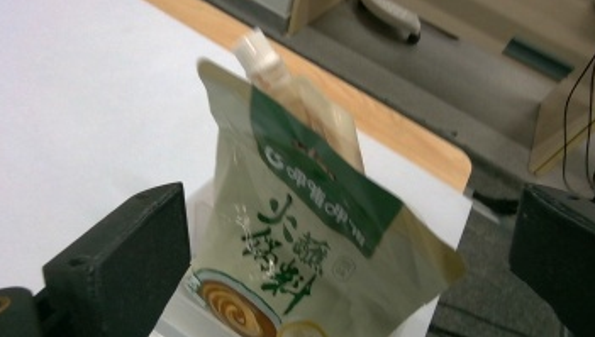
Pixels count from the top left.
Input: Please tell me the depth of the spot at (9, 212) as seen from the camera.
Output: ~10.4 in
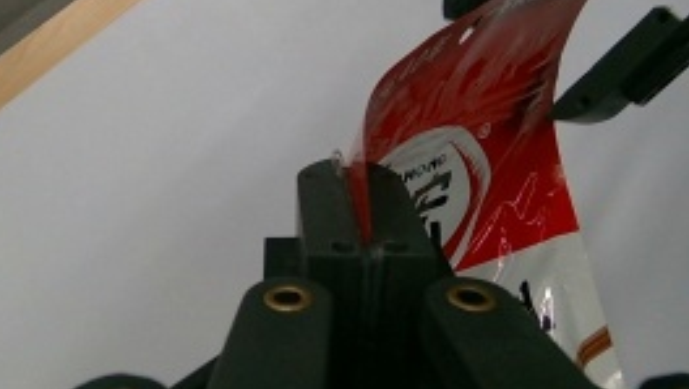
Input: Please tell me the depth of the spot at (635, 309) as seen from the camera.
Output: ~10.4 in
